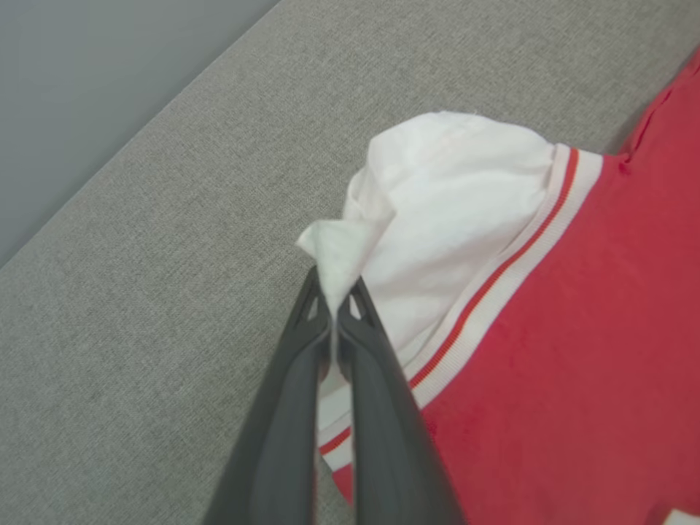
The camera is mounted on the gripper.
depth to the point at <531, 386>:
14.6 cm
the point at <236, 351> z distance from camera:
16.2 cm
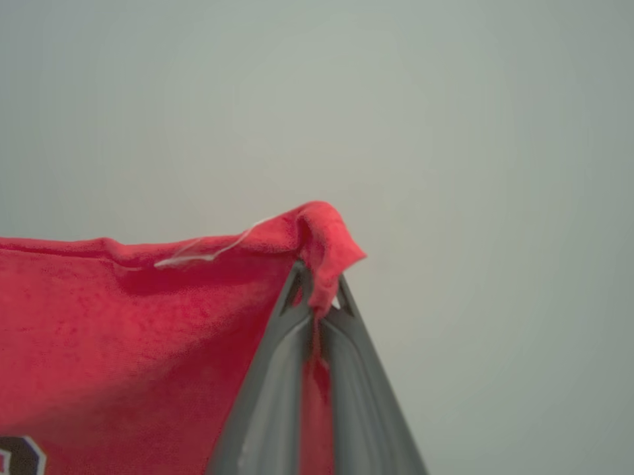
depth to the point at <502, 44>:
37.1 cm
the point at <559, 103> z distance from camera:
37.5 cm
